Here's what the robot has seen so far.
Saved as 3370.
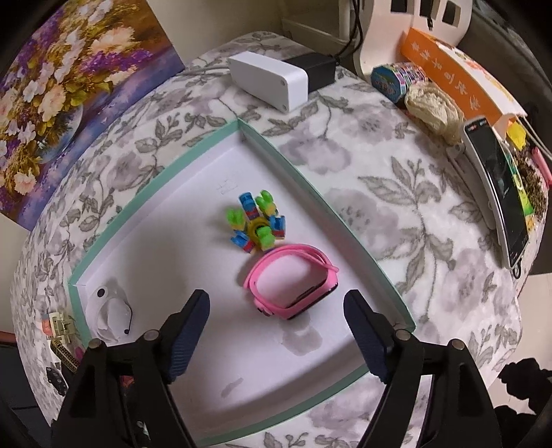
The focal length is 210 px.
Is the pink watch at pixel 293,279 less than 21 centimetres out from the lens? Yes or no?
Yes.

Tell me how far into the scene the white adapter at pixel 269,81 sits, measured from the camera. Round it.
18 centimetres.

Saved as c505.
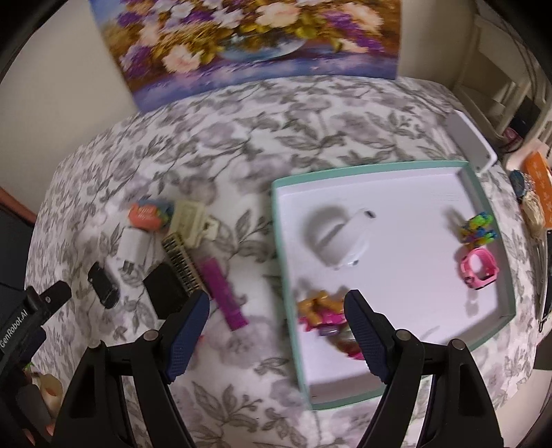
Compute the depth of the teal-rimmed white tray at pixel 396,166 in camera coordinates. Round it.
21 centimetres.

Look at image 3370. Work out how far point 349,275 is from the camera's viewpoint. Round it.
15 centimetres.

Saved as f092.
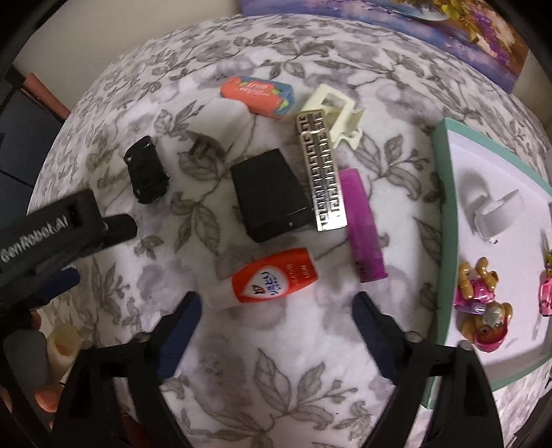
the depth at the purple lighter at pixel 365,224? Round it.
13 centimetres.

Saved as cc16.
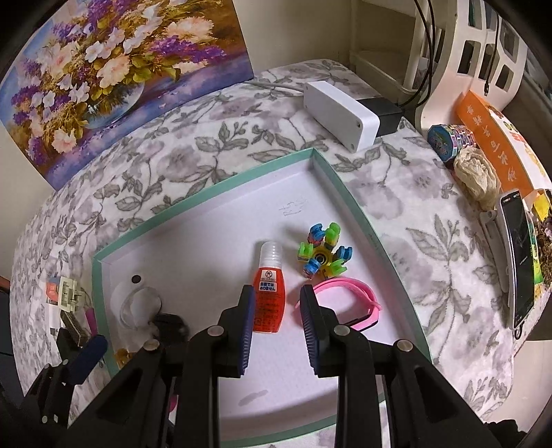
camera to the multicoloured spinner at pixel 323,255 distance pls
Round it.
16 centimetres.

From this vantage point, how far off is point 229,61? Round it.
28 centimetres.

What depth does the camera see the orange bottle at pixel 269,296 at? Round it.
16 centimetres.

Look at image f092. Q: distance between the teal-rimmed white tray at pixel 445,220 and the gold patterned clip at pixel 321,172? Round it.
10 centimetres.

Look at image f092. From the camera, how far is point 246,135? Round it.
17 centimetres.

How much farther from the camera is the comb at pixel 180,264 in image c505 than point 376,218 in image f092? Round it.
6 centimetres.

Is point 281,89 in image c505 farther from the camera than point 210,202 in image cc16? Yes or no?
Yes.

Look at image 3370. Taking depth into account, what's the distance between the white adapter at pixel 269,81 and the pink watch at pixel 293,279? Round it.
20 centimetres.

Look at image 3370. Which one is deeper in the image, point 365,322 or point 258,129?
Point 258,129.

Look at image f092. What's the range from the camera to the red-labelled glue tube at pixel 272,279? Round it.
12 centimetres.

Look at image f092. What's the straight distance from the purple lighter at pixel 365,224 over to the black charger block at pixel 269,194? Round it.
7 centimetres.

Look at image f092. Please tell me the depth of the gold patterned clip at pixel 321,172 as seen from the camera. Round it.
12 centimetres.

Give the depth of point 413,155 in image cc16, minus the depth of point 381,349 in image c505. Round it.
15 centimetres.

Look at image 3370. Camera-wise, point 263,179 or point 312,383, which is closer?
Point 312,383.

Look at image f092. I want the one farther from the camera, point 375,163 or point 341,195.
Point 375,163.

